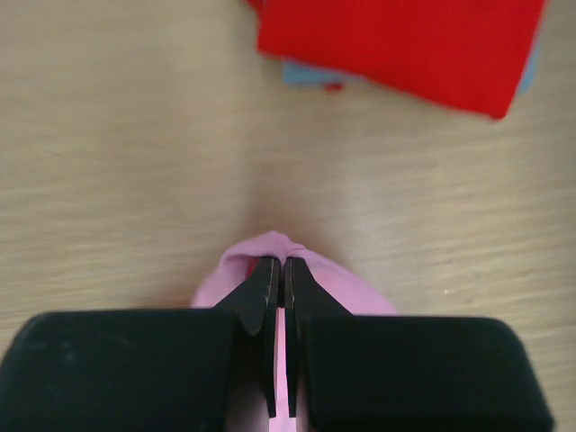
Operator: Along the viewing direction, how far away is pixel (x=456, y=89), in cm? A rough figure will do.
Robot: 33
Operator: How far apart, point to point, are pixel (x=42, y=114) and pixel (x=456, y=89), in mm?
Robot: 442
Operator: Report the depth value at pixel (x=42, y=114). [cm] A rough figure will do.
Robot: 40
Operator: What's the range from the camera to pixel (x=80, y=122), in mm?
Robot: 398
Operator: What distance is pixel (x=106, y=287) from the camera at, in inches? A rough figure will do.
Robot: 16
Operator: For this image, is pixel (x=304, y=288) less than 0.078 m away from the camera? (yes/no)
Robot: no
